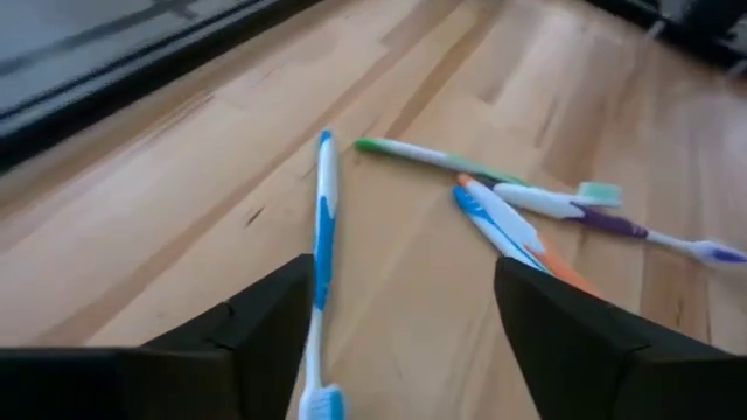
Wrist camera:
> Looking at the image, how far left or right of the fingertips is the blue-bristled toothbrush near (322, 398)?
32 mm left
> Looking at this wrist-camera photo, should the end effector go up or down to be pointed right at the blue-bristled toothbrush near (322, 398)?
down
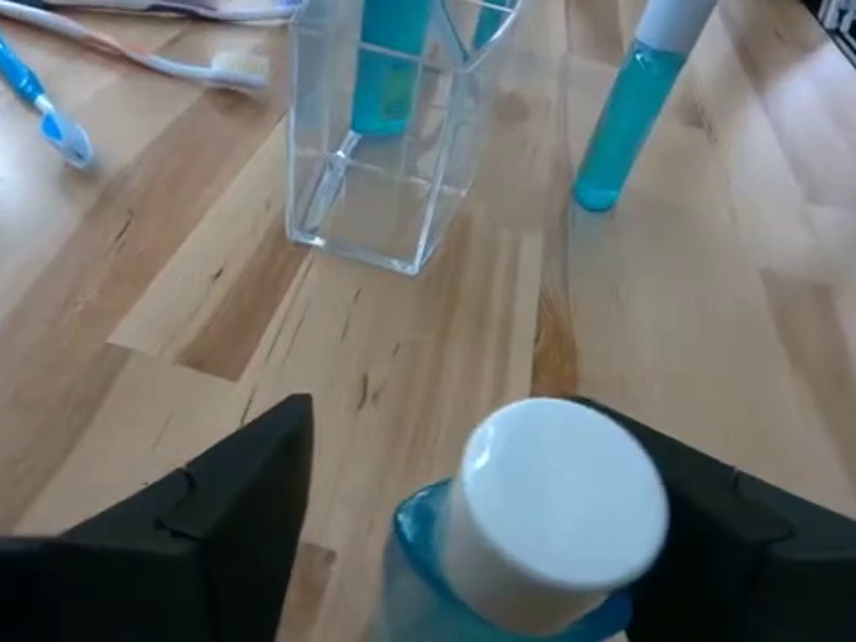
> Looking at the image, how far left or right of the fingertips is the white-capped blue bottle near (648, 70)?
102 mm right
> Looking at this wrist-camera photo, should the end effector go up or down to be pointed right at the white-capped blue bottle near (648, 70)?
up
